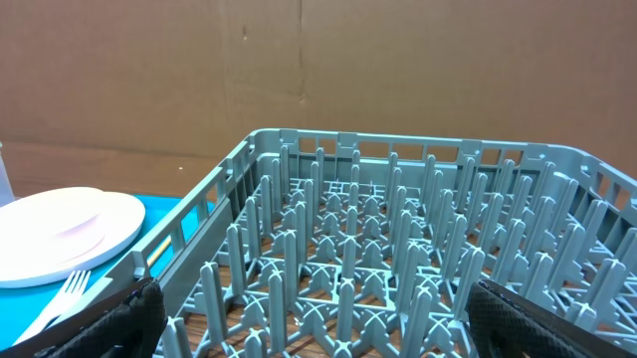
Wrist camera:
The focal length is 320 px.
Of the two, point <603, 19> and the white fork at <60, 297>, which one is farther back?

point <603, 19>

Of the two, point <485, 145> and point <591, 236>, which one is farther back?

point <485, 145>

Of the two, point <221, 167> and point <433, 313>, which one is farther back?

point <221, 167>

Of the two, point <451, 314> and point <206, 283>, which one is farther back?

point <451, 314>

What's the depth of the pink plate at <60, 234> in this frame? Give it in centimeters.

33.9

